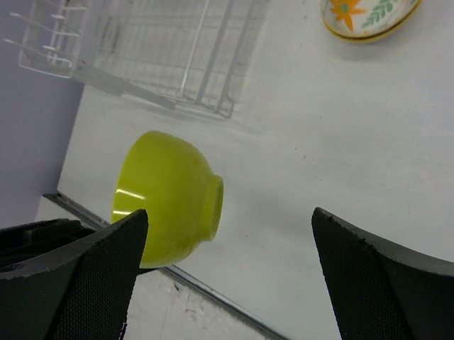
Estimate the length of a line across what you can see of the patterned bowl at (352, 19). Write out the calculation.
Physical span ≈ 9.6 cm
Edge pixels: (323, 20), (404, 20)
Span in the image = 404 − 323 = 81 px
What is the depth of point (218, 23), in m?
0.54
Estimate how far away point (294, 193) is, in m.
0.43
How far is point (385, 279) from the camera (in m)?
0.08
